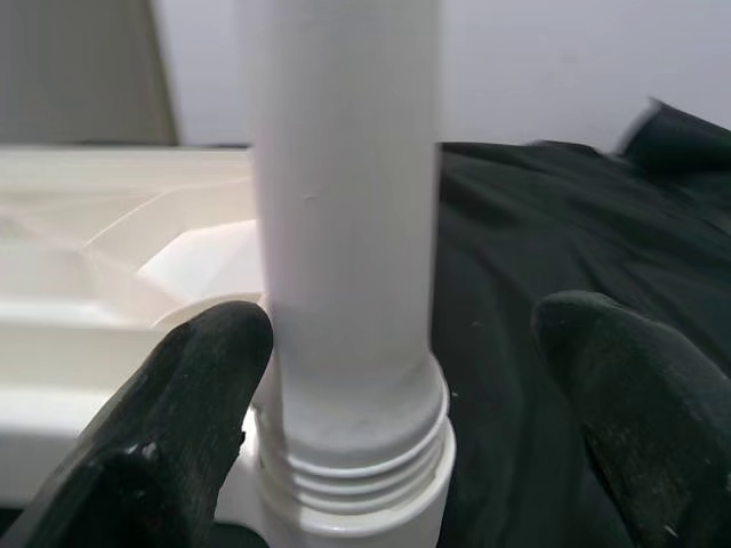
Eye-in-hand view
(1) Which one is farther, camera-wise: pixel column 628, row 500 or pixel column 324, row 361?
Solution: Pixel column 324, row 361, by depth.
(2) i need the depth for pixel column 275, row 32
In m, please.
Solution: Depth: 0.072 m.
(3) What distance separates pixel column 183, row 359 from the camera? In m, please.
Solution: Maybe 0.070 m.
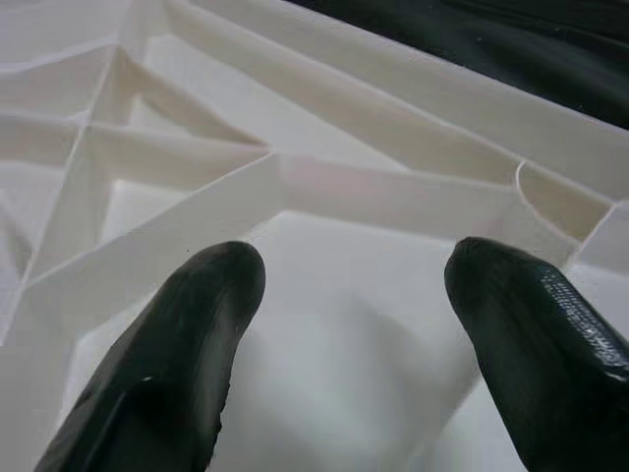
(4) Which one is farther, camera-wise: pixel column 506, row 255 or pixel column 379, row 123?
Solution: Pixel column 379, row 123, by depth.
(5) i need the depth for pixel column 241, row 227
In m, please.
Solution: Depth: 0.176 m.
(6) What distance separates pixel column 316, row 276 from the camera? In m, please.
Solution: Maybe 0.156 m.
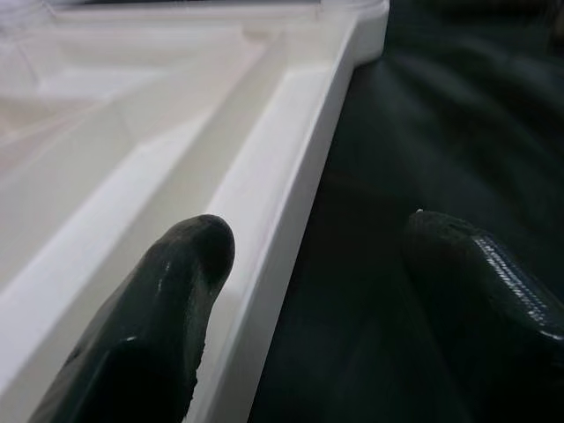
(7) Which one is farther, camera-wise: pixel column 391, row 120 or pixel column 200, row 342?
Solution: Pixel column 391, row 120, by depth.
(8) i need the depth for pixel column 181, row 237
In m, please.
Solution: Depth: 0.080 m.
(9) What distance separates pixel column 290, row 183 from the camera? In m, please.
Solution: Maybe 0.141 m.
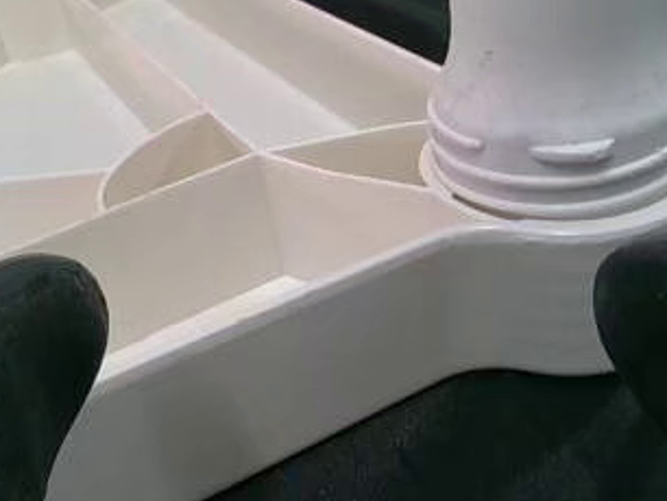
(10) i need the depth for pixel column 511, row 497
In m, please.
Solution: Depth: 0.138 m.
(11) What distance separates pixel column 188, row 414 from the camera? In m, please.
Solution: Maybe 0.138 m.
